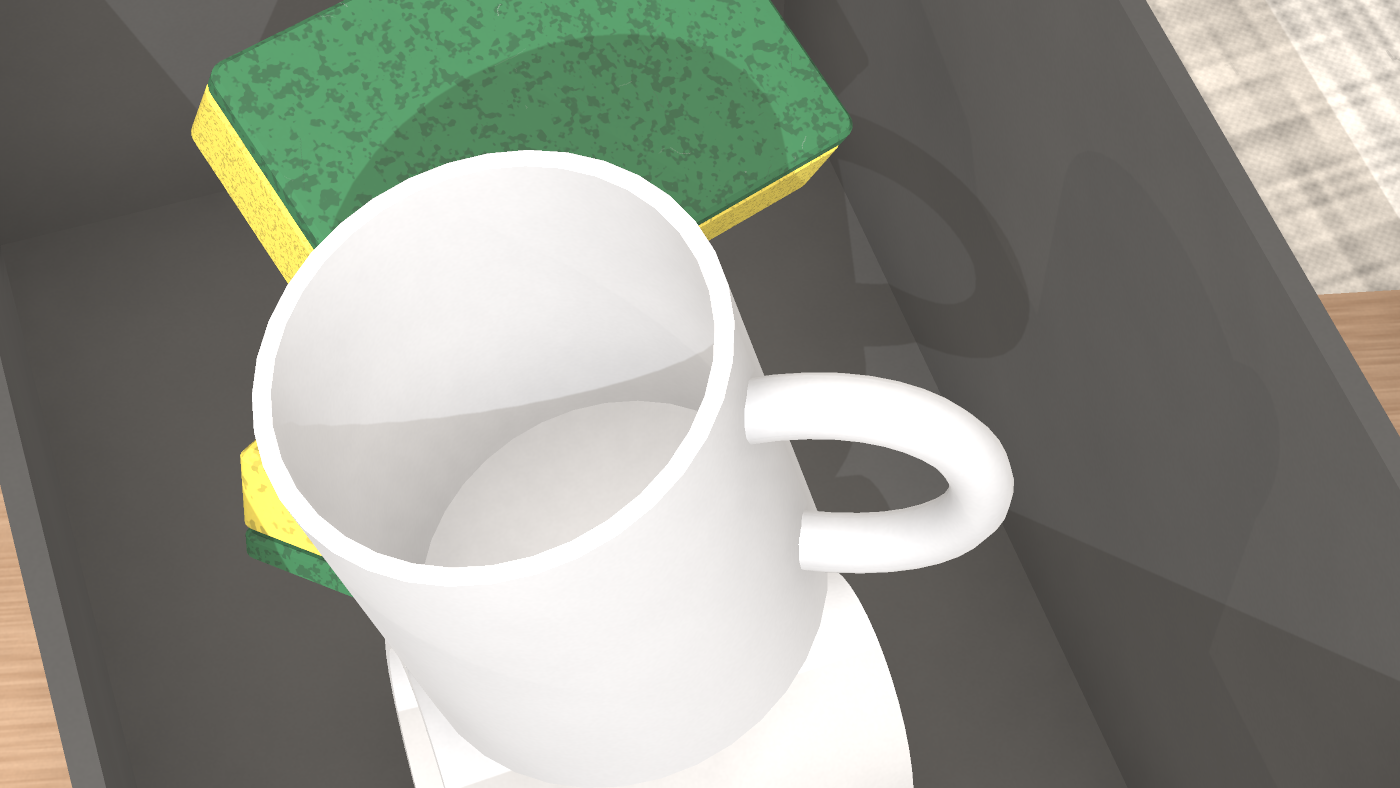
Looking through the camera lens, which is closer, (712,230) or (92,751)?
(92,751)

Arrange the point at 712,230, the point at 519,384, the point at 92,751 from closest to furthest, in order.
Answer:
the point at 92,751 < the point at 519,384 < the point at 712,230

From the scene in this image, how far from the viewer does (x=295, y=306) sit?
0.428m

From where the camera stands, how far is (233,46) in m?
0.616

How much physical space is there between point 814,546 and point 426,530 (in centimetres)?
7.6

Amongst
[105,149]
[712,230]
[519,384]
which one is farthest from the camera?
[105,149]

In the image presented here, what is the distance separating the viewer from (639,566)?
1.332ft

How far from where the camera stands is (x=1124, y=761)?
1.862 ft

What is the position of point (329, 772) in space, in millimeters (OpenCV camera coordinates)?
(-75, 77, 568)

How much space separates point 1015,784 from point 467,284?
18.1cm

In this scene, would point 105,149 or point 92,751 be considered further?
point 105,149

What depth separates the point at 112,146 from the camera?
0.629m

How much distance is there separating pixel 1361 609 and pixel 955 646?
0.525 feet

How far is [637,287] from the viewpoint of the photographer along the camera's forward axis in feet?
1.499

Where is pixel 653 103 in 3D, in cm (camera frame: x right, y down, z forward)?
(-0.9, -5.5, 52.9)

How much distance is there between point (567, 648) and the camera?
1.370 feet

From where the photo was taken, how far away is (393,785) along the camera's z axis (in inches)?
22.29

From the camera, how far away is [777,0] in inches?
26.17

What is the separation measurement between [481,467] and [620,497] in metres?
0.027

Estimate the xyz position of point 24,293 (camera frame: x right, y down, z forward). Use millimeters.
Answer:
(-154, -23, 635)

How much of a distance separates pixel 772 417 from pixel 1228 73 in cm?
31.0

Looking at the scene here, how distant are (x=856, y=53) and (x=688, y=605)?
22.8 centimetres

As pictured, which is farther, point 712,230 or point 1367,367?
point 1367,367
